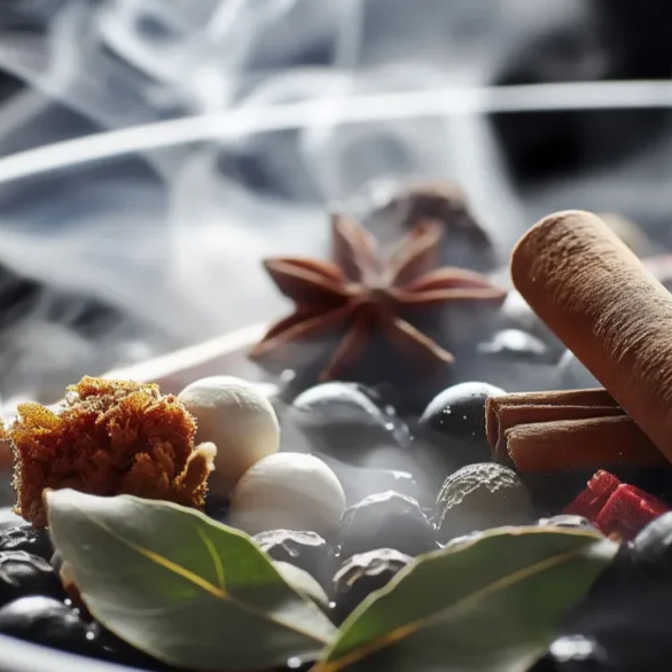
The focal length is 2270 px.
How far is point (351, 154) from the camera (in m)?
0.37
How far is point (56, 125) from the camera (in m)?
0.43
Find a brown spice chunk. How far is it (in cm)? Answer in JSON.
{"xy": [106, 445], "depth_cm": 24.2}
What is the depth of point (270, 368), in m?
0.30
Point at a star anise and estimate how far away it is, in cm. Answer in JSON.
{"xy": [372, 297], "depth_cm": 30.7}
